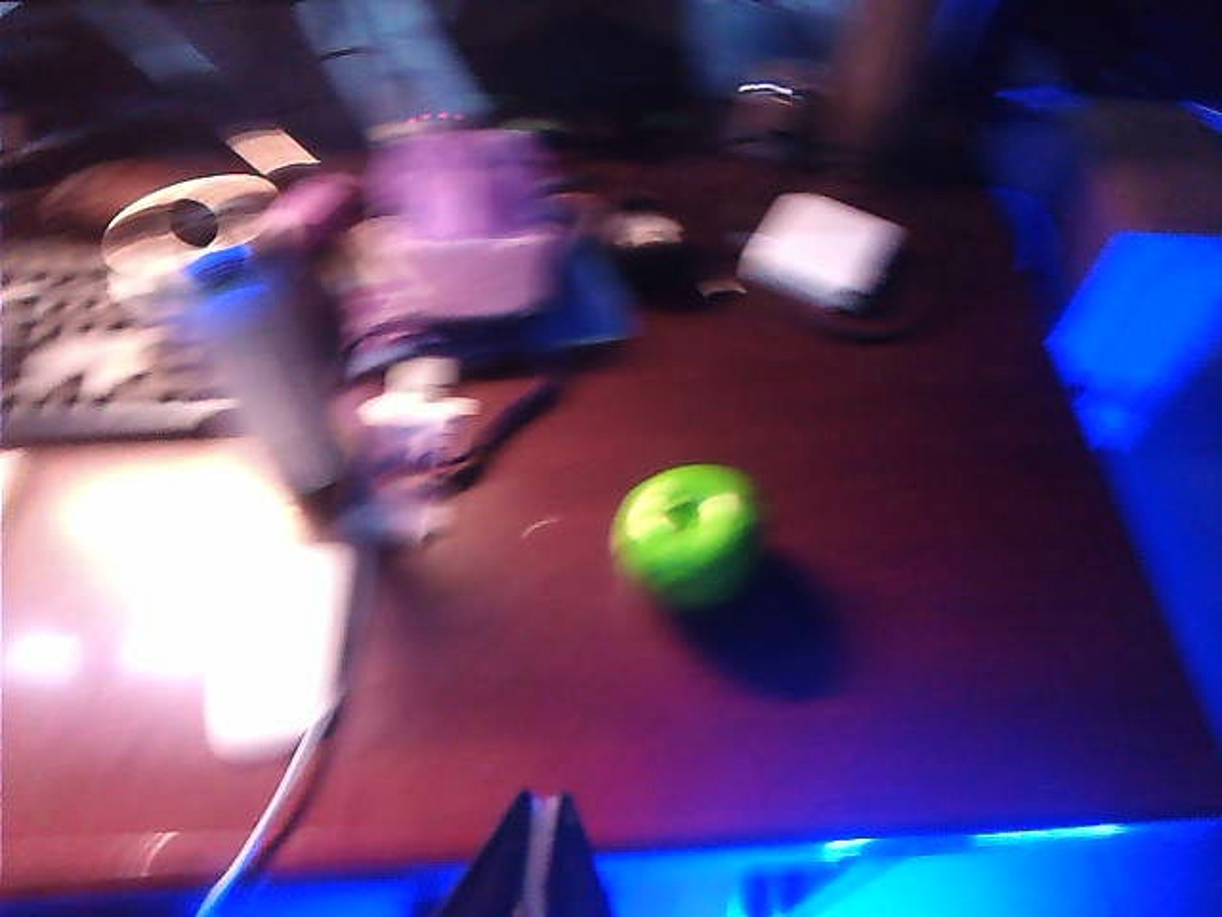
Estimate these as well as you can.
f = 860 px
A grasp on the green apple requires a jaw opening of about eight centimetres.
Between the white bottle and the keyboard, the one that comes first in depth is the white bottle.
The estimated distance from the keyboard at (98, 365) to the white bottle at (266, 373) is twenty centimetres.
